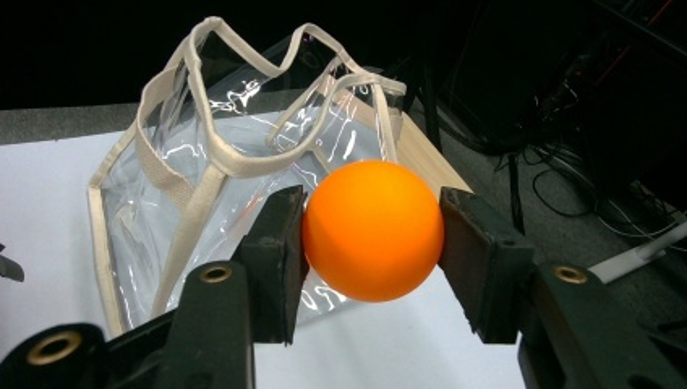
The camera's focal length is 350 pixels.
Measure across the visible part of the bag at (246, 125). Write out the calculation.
Actual size: about 30.5 cm
Edges: (92, 227), (349, 58)
Size in pixels = sqrt((349 - 92)^2 + (227 - 58)^2) = 308 px
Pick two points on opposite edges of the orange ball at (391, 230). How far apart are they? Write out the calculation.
Actual size: about 3.6 cm
Edges: (303, 230), (443, 230)
Size in pixels = 443 - 303 = 140 px
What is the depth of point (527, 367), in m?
0.067
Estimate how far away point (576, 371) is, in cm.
5.0
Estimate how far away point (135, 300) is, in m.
0.288
